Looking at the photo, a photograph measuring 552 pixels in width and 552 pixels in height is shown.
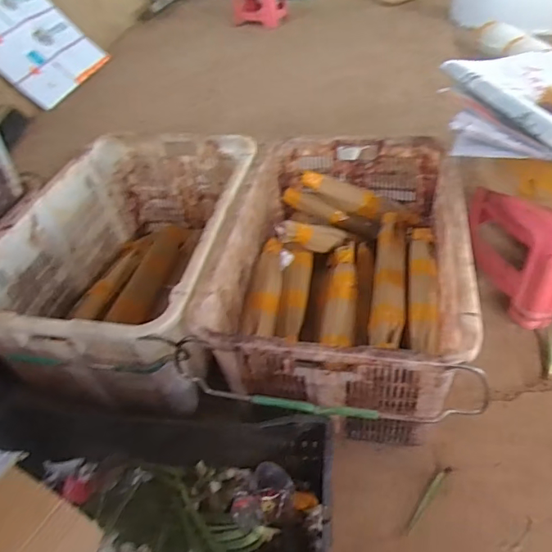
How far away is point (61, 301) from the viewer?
1120 mm

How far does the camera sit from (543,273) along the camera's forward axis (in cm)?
103.8

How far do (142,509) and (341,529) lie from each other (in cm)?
35.5

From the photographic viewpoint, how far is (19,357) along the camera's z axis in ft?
2.844

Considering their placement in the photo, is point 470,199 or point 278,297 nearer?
point 278,297

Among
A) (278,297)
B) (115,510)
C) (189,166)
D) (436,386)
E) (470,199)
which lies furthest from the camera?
(189,166)

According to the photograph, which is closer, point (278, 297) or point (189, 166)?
point (278, 297)

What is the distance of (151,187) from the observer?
136.9 centimetres

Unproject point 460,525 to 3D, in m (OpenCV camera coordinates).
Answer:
(0.333, 0.445, 0.829)

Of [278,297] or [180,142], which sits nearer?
[278,297]

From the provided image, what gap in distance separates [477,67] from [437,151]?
20.5 centimetres

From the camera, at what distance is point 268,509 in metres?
0.804

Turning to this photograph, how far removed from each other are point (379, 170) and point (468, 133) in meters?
0.325

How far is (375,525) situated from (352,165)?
82.7 cm

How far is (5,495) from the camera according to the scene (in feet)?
1.991

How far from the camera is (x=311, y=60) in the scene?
252.2 cm

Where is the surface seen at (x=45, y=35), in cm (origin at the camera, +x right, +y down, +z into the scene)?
(-102.1, -107.3, 204.0)

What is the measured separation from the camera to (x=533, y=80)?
3.313 feet

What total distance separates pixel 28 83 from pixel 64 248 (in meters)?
1.273

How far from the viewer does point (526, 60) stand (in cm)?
102.5

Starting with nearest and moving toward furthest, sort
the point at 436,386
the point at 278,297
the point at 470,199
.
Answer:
1. the point at 436,386
2. the point at 278,297
3. the point at 470,199

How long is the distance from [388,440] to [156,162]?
90.8 centimetres

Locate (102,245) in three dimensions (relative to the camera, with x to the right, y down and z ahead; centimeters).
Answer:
(-45.9, -8.5, 124.1)
